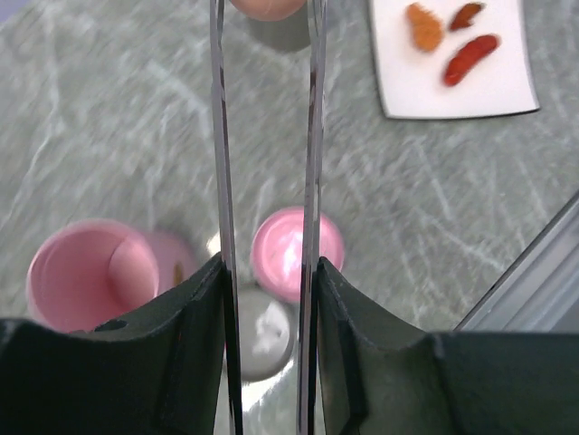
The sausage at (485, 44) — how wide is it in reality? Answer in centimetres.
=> 2.9 cm.
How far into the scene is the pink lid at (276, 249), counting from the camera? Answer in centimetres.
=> 45.1 cm.
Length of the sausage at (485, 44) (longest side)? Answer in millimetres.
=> 93 mm.
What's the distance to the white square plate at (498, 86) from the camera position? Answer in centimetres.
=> 47.7 cm.
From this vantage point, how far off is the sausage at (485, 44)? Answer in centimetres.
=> 46.4 cm.
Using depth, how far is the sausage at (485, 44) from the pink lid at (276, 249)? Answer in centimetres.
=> 38.6 cm.
